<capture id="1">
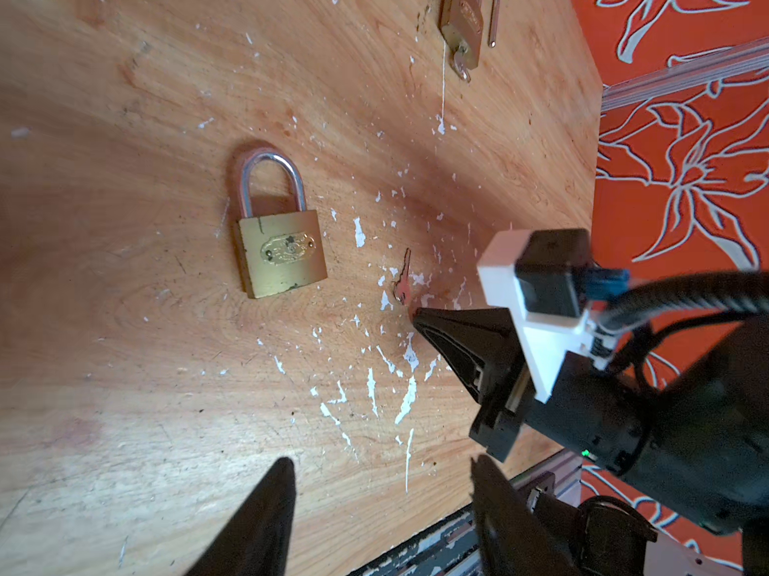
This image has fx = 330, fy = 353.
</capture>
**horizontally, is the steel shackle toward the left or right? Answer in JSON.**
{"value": "left"}

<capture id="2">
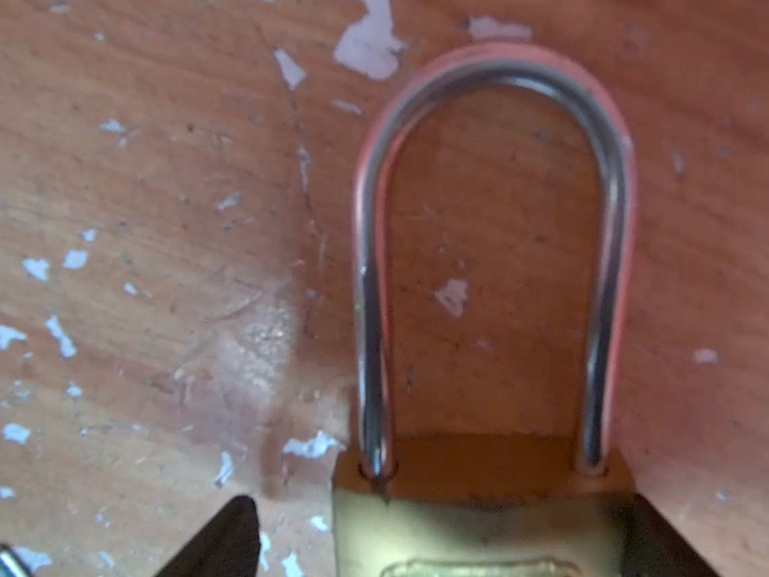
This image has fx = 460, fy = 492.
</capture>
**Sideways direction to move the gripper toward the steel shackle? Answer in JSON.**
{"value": "right"}

